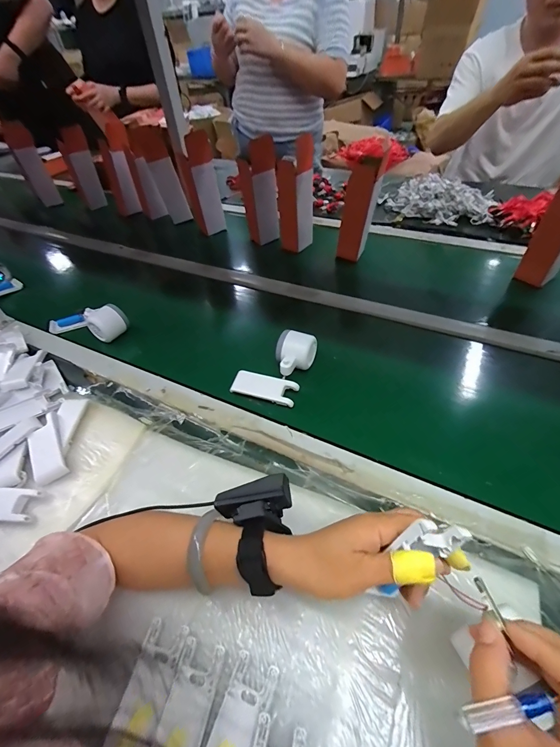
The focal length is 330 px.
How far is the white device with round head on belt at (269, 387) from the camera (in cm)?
53.5
